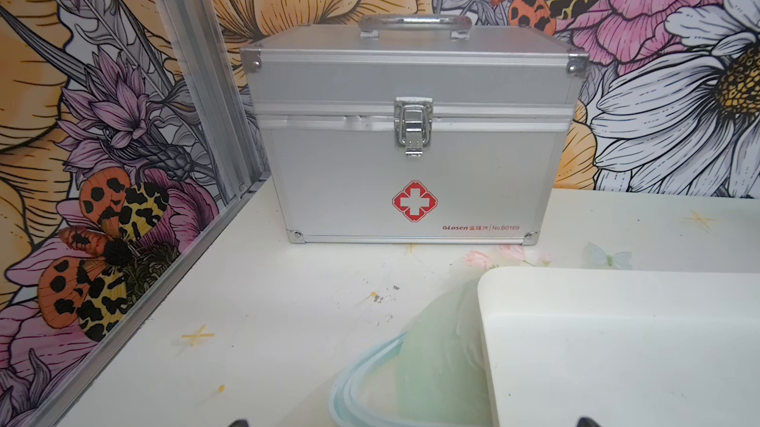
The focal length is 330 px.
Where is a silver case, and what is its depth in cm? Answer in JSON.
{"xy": [499, 82], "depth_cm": 23.8}
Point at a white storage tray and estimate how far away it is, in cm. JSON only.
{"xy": [730, 374], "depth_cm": 22.5}
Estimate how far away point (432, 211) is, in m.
0.301
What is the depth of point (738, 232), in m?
0.347
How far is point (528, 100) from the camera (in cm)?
24.4
